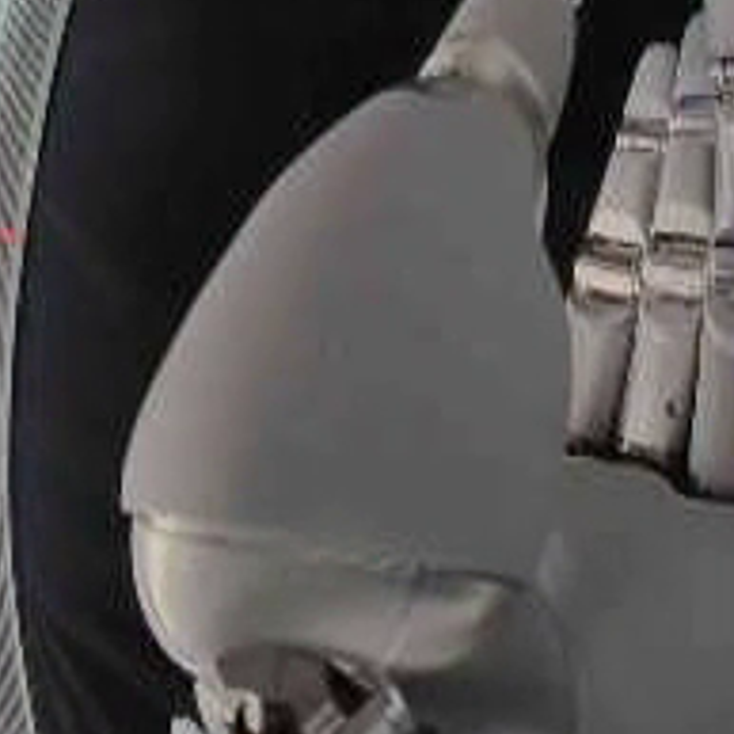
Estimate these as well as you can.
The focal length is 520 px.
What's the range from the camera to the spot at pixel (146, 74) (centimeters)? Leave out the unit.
99.2
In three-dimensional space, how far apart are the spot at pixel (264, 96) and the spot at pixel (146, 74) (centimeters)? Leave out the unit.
36.9
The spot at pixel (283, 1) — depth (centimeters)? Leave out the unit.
82.1
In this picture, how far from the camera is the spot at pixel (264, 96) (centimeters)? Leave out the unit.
81.0
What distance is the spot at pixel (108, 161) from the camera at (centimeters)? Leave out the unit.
101.2
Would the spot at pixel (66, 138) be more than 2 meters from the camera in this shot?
no
